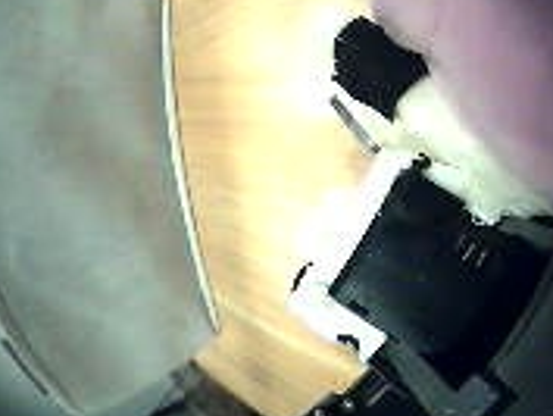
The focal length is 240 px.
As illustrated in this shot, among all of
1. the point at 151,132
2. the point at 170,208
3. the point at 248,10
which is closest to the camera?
the point at 248,10

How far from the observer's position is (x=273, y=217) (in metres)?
0.127

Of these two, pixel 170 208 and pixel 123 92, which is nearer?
pixel 123 92

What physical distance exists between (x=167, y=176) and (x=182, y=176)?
0.47 inches

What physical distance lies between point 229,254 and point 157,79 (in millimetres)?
134

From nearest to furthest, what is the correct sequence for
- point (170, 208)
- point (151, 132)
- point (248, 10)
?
point (248, 10)
point (151, 132)
point (170, 208)

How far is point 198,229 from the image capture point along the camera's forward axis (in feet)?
0.609

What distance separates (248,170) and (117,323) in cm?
14.4

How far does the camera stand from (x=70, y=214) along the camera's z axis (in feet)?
0.368

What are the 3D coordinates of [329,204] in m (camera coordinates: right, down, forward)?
(0.023, -0.001, 0.102)

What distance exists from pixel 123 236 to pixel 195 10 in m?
0.154

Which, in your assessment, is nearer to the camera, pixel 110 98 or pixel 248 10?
pixel 248 10

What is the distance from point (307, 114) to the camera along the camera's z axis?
0.093 metres

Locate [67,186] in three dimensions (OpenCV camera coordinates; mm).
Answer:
(-121, -9, 109)

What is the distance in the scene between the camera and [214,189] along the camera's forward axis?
15.3cm

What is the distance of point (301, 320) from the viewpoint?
142 mm

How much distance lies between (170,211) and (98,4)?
15.3 centimetres

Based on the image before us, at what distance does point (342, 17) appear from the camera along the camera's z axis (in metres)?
0.069

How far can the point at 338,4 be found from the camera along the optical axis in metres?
0.067

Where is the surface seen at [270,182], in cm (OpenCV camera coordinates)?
(-0.3, -1.3, 12.0)

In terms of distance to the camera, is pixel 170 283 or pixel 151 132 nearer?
pixel 151 132

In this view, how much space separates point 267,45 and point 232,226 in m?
0.108

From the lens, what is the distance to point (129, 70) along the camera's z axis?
0.123 metres
